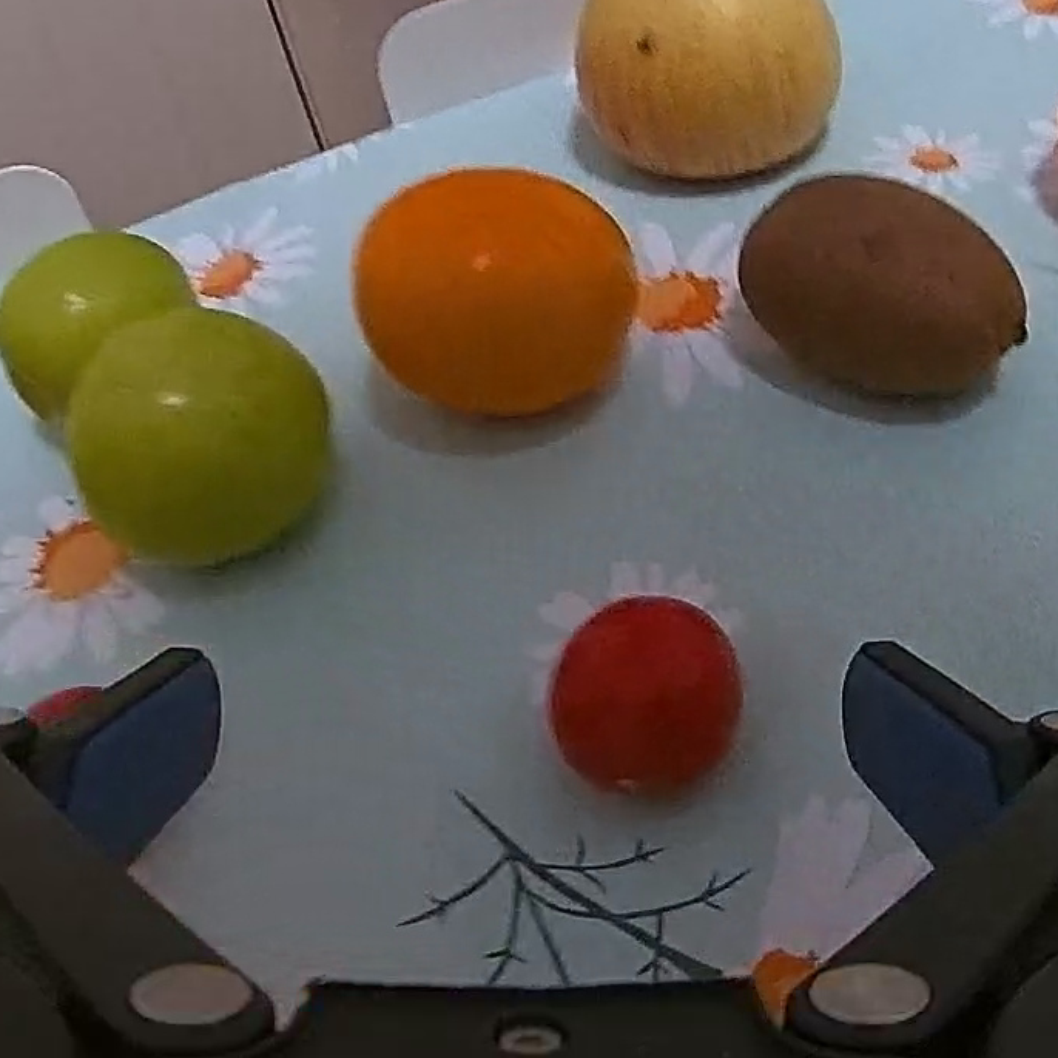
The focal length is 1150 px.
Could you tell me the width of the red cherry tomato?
3.1 centimetres

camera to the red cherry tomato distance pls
17.3 centimetres

